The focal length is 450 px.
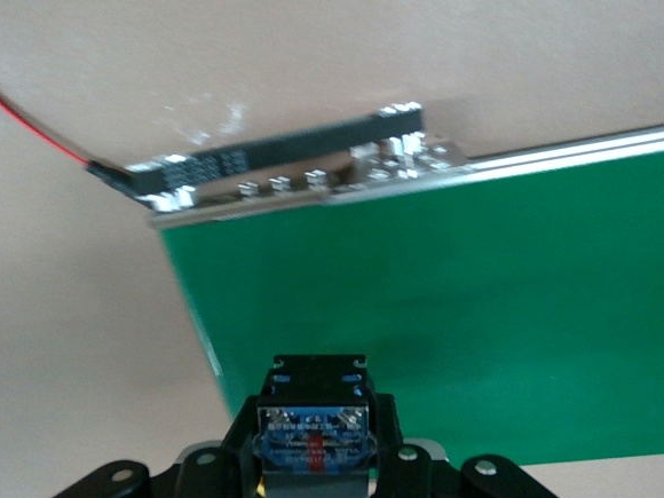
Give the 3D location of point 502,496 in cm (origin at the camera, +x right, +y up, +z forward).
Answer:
(3.8, -5.5, 9.6)

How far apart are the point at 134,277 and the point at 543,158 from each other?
23.9 centimetres

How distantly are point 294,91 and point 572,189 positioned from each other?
13.9 cm

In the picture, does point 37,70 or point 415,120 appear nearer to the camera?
point 415,120

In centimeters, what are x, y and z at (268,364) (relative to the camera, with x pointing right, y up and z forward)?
(-3.0, -5.5, 21.0)

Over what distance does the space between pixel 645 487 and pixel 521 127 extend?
0.914 feet

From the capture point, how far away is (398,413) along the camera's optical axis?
0.686ft

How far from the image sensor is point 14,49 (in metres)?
0.23

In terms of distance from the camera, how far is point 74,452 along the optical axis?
0.35 m

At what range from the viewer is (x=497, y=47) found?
209 mm

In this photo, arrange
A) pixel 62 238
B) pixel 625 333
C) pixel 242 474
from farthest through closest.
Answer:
1. pixel 62 238
2. pixel 625 333
3. pixel 242 474

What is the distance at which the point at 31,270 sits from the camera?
28.5cm

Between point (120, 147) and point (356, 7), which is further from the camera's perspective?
point (120, 147)

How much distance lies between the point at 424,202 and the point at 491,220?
27 millimetres

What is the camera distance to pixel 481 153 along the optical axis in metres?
0.23

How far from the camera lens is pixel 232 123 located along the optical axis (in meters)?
0.24

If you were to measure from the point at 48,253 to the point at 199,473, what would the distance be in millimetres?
228

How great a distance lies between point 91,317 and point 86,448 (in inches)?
4.81

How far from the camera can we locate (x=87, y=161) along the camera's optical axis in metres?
0.25

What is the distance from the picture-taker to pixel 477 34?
207 millimetres

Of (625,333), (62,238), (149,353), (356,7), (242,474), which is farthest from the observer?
(149,353)

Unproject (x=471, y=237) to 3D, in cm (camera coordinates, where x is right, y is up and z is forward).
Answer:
(5.5, 0.4, 17.3)

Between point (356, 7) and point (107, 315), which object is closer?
point (356, 7)
